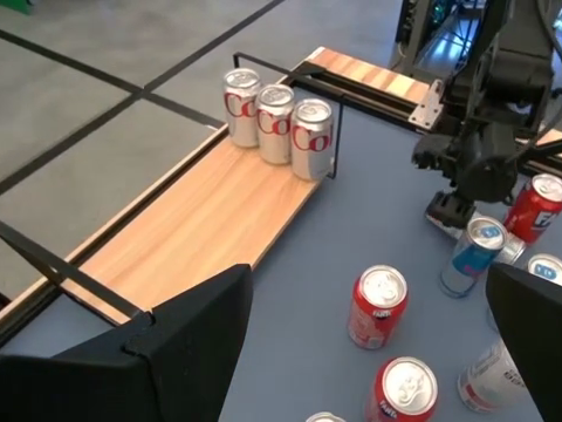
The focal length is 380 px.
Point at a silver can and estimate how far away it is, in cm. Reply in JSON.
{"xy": [241, 80], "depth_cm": 60.1}
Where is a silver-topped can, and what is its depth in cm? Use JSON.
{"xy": [312, 130], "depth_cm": 56.7}
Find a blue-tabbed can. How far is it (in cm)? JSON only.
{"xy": [480, 244], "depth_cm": 48.1}
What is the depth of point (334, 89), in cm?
88.4
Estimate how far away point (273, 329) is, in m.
0.529
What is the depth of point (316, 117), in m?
0.567
